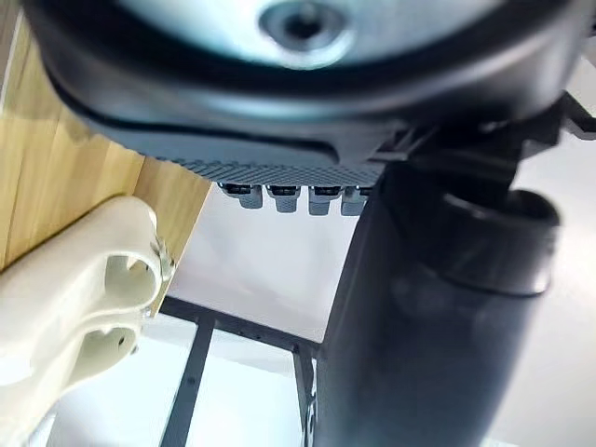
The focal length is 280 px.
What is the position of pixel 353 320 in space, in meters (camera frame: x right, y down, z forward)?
(0.009, 0.017, 0.057)

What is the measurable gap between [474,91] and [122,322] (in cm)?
32.2

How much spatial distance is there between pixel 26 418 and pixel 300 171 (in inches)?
11.84

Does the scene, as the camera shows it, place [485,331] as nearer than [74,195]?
Yes

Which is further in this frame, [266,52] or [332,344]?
[332,344]

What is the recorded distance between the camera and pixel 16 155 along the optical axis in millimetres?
147

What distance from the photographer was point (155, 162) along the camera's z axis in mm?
312

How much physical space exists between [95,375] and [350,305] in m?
0.336

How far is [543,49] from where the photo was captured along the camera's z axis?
0.037m

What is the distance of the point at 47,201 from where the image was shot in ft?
0.631

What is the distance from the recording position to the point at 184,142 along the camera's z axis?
0.056 metres

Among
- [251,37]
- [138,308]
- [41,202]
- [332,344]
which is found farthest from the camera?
[138,308]

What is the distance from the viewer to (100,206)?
25.7cm

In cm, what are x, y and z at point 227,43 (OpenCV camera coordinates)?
(-1.1, -2.7, 3.9)

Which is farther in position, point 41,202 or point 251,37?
point 41,202

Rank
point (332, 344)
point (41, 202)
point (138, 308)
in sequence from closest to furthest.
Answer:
point (332, 344)
point (41, 202)
point (138, 308)

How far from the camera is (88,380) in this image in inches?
10.79

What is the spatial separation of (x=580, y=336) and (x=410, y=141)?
106.7 centimetres

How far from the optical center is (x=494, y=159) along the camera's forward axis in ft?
0.146

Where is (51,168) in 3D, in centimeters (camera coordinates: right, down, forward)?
(-16.8, -4.5, 18.2)

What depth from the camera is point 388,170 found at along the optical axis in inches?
2.14

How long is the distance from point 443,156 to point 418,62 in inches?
0.59

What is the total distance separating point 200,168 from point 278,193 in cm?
5.8
